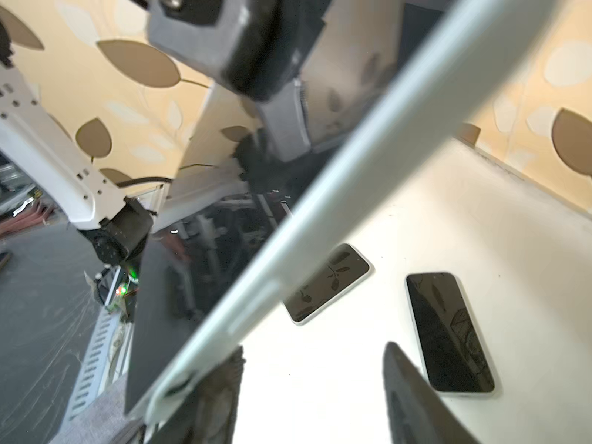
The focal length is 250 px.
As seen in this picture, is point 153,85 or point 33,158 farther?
point 153,85

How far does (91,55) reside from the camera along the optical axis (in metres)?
0.542

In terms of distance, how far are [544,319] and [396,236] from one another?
0.217 m

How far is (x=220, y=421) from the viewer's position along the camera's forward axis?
8.1cm

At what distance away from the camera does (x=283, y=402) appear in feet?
1.027

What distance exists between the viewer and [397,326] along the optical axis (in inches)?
13.39

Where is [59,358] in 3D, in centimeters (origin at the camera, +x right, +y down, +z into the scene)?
(-37.2, 20.1, 42.5)

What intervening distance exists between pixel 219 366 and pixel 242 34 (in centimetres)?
8.2

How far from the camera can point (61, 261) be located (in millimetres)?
592

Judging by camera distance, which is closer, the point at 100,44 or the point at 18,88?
the point at 18,88

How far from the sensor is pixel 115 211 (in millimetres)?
391

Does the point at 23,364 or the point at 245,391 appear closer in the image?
the point at 245,391

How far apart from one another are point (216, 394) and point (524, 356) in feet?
1.241

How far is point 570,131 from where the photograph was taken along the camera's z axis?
15.70 inches

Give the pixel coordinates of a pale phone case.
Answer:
(351, 165)

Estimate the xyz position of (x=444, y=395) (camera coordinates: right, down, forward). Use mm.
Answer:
(169, 184, 276)

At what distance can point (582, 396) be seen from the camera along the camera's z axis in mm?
249

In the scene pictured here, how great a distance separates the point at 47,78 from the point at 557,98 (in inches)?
39.10
